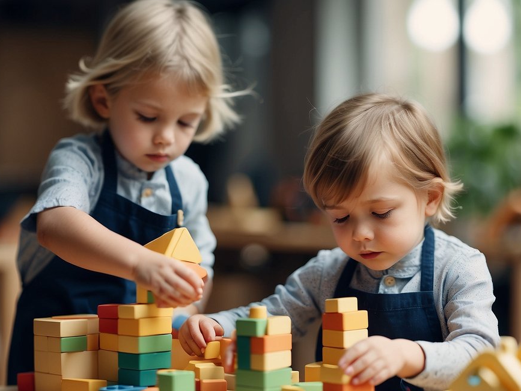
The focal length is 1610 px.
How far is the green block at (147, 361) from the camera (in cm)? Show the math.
Endpoints: (117, 361), (171, 360)
Actual span ≈ 5.4 cm
Span in the image = √((171 − 117)² + (361 − 360)²) = 54 px
Distance from the camera = focal length × actual span / span in the image = 1610 × 5.4 / 54 = 161.0 cm
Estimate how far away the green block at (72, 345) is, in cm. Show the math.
Endpoints: (60, 345), (87, 343)
Actual span ≈ 2.8 cm
Span in the image = √((87 − 60)² + (345 − 343)²) = 27 px
Distance from the camera = focal length × actual span / span in the image = 1610 × 2.8 / 27 = 167.0 cm
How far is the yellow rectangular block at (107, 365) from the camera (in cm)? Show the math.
Endpoints: (108, 350), (108, 381)
Actual span ≈ 3.2 cm
Span in the image = 381 − 350 = 31 px
Distance from the camera = focal length × actual span / span in the image = 1610 × 3.2 / 31 = 166.2 cm
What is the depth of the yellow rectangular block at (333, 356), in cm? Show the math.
Endpoints: (322, 350), (345, 350)
Actual span ≈ 2.3 cm
Span in the image = 345 − 322 = 23 px
Distance from the camera = focal length × actual span / span in the image = 1610 × 2.3 / 23 = 161.0 cm
